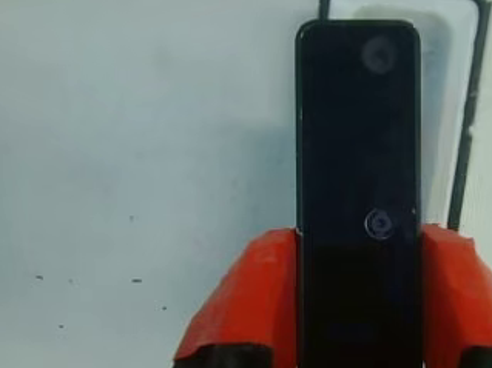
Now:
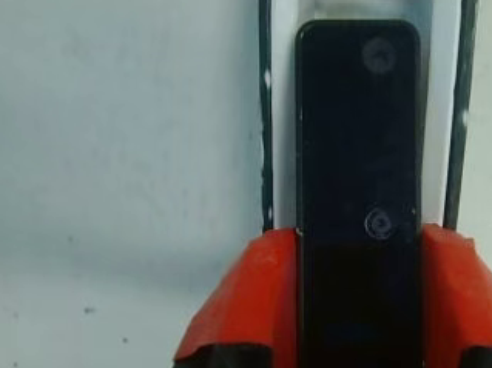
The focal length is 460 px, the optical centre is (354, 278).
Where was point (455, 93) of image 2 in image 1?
[463, 117]
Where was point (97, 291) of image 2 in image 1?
[144, 269]
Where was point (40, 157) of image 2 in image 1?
[113, 150]
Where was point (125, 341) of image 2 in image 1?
[162, 316]
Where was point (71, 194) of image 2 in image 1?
[135, 183]
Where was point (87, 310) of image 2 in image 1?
[132, 285]
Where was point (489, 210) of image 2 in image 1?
[491, 219]
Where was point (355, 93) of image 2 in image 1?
moved
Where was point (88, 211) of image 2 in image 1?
[147, 198]
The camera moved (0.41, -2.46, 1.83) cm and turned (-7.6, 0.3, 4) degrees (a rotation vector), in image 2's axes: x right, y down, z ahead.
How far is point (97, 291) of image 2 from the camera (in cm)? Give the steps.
In image 1: (144, 269)
Lens distortion: small
Corrected for the turn = (144, 269) rotated by (7.6, -0.3, -4) degrees = (137, 222)
Disparity in y = 222 - 291 = -69 px
Pixels from centre = 222 - 278 = -56 px
Depth = (focal length * move down - pixels from centre * move ahead) / disparity = (460 * (-2.46) - (-56) * 1.83) / (-69) = (-1131.6 - (-102.48)) / (-69) = -1029.12 / (-69) = 14.9 cm
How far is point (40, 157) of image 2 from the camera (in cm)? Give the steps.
In image 1: (113, 150)
Lens distortion: small
Corrected for the turn = (113, 150) rotated by (7.6, -0.3, -4) degrees = (88, 99)
Disparity in y = 99 - 157 = -58 px
Pixels from centre = 99 - 278 = -179 px
Depth = (focal length * move down - pixels from centre * move ahead) / disparity = (460 * (-2.46) - (-179) * 1.83) / (-58) = (-1131.6 - (-327.57)) / (-58) = -804.03 / (-58) = 13.9 cm
